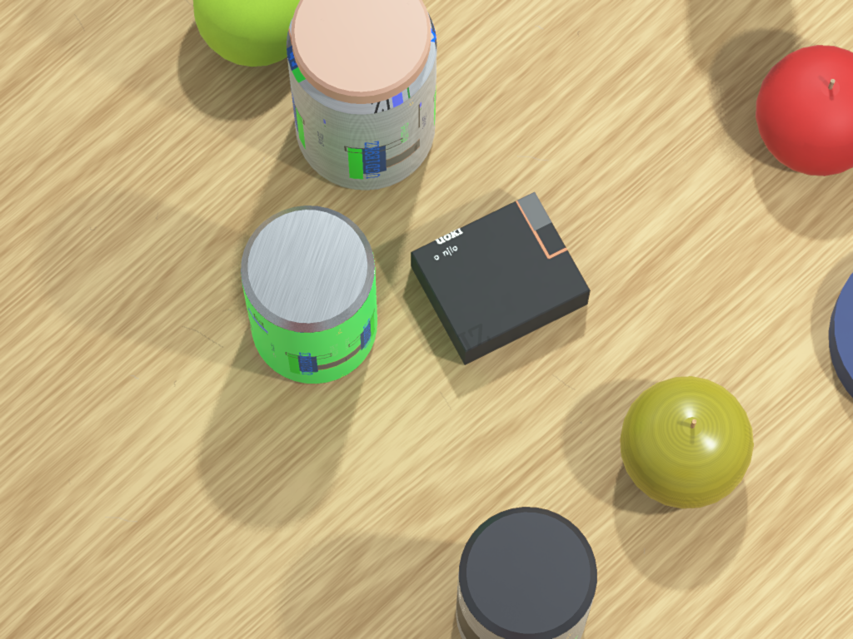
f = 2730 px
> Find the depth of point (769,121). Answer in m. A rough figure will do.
1.6
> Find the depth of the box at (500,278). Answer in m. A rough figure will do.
1.6
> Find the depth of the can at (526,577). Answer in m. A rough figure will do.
1.4
